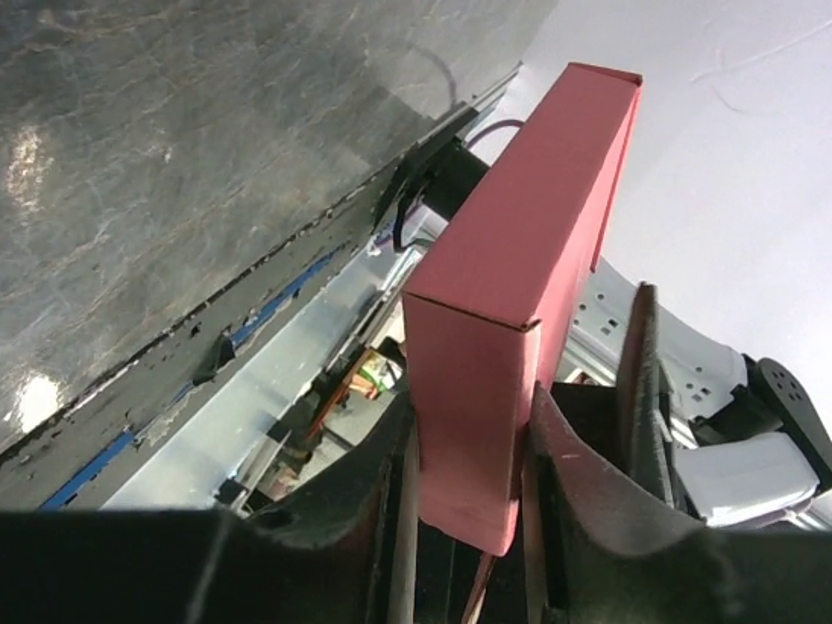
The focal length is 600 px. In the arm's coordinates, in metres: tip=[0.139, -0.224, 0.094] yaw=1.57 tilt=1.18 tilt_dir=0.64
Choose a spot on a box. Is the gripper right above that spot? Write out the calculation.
Box: pixel (492, 295)
Spot straight below the gripper: (152, 179)
Error right in the image ≈ 0.026 m
Error up in the image ≈ 0.042 m, after correcting for the viewing angle (in raw pixels, the point is below the landing spot)
Image right, in the arm's axes = (cos(yaw), sin(yaw)) = (cos(1.57), sin(1.57)) = (0.001, 1.000)
Image up, in the arm's axes = (-sin(yaw), cos(yaw)) = (-1.000, 0.001)
Move = error right × image right + error up × image up = 0.026 × (0.001, 1.000) + 0.042 × (-1.000, 0.001) = (-0.042, 0.026) m
Target = tip + move = (0.139, -0.224) + (-0.042, 0.026) = (0.097, -0.198) m
Length of the move = √((-0.042)² + 0.026²) = 0.049 m
Lined up (within 0.02 m)? 0.049 ≥ 0.02, so no
